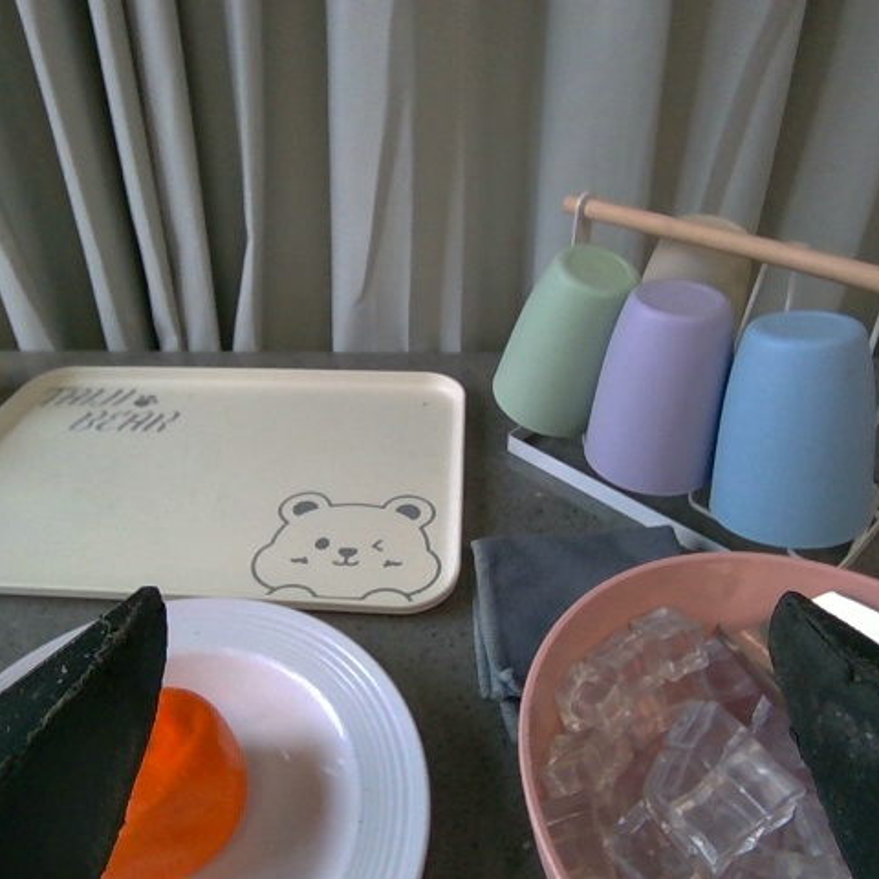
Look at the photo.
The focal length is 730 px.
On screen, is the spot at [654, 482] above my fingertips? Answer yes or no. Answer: Yes
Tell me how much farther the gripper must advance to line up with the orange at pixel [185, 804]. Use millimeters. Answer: 90 mm
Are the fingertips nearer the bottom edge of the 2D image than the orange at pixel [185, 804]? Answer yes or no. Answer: No
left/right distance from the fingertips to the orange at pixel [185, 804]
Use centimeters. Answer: 9.1 cm to the left
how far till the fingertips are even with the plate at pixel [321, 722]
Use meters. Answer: 0.145 m
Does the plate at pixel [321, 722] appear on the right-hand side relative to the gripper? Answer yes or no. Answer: No
